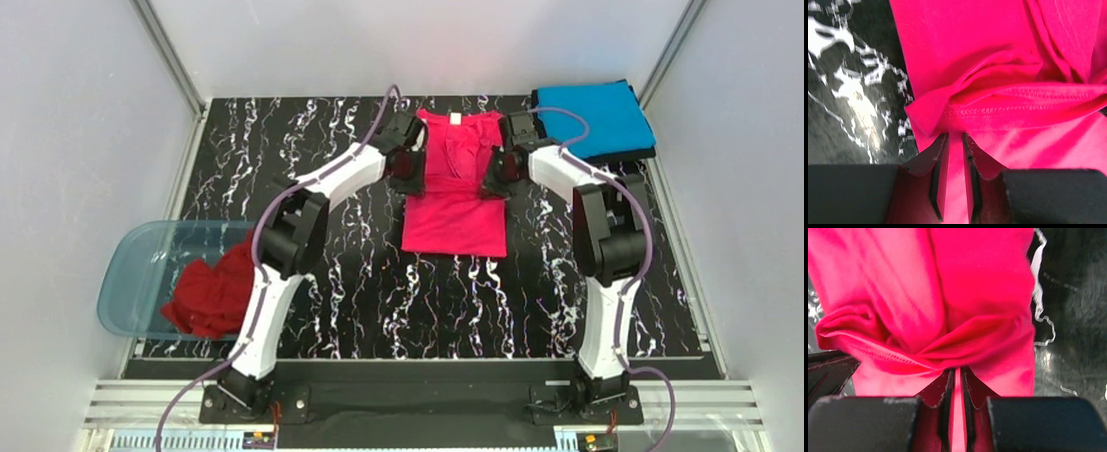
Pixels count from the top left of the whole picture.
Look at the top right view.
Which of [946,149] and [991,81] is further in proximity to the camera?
[991,81]

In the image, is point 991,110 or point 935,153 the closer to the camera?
point 935,153

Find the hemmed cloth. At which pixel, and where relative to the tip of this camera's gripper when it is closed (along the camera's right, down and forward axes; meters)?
(1004, 105), offset (0.036, -0.026, -0.014)

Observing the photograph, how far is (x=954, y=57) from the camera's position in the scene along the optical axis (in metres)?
0.126

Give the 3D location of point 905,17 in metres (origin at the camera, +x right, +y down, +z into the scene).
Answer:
(-0.033, -0.061, 0.113)

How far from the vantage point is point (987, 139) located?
15.7cm

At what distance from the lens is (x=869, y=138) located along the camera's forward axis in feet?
0.473

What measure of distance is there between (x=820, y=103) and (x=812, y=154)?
42 mm

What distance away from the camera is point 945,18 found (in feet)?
0.387

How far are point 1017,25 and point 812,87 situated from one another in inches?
5.82

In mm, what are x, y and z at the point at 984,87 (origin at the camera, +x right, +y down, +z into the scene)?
(19, -19, 132)

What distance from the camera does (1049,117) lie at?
14.6 centimetres

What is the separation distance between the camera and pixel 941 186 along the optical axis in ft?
0.278

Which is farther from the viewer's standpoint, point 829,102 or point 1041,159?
point 1041,159

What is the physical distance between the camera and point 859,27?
0.381 feet

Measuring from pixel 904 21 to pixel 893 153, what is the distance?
0.103 m

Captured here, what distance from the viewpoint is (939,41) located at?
121 millimetres

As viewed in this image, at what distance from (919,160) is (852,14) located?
101mm
